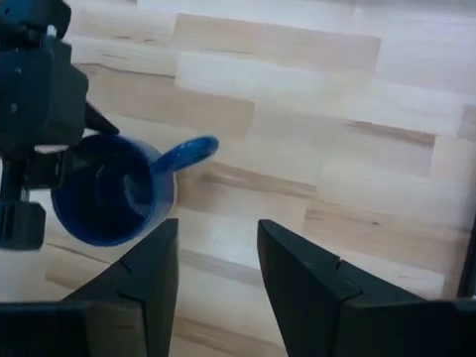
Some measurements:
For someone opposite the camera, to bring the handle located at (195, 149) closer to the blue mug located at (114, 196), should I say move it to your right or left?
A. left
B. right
B. right
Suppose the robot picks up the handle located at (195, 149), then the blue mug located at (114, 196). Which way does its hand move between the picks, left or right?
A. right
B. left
B. left
